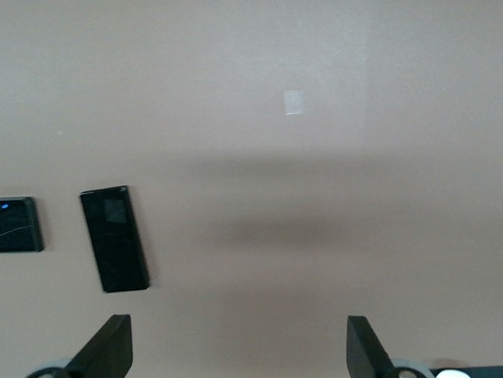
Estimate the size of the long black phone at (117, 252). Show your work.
Actual size ≈ 15.5 cm
Opposite edges: (102, 189), (127, 290)
Size in the image = √((127 − 102)² + (290 − 189)²) = 104 px
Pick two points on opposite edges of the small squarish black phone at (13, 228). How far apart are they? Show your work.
Actual size ≈ 8.2 cm
Opposite edges: (8, 198), (17, 252)
Size in the image = √((17 − 8)² + (252 − 198)²) = 55 px
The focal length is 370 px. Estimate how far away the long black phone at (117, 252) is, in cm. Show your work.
Depth = focal length × actual size / size in the image = 370 × 15.5 / 104 = 55.1 cm
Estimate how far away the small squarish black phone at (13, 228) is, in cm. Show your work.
Depth = focal length × actual size / size in the image = 370 × 8.2 / 55 = 55.2 cm
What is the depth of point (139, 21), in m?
0.465
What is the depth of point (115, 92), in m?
0.488
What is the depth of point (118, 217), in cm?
51.7
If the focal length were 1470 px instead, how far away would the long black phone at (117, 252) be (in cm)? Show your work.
Depth = focal length × actual size / size in the image = 1470 × 15.5 / 104 = 219.1 cm
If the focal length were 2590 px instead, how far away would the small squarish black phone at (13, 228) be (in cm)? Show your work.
Depth = focal length × actual size / size in the image = 2590 × 8.2 / 55 = 386.1 cm
